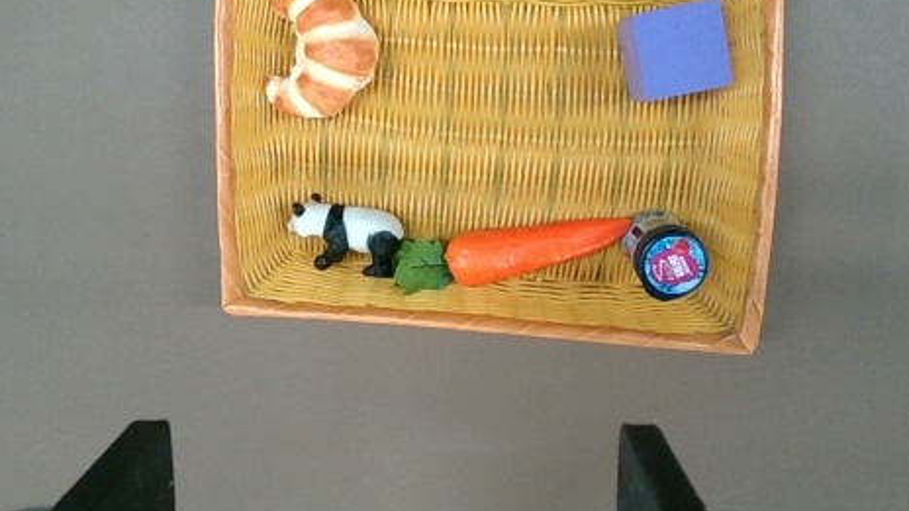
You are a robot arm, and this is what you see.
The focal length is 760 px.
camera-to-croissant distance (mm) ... 554
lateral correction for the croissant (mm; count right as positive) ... -66
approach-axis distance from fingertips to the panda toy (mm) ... 423
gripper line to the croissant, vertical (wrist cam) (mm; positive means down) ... -127
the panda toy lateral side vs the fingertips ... left
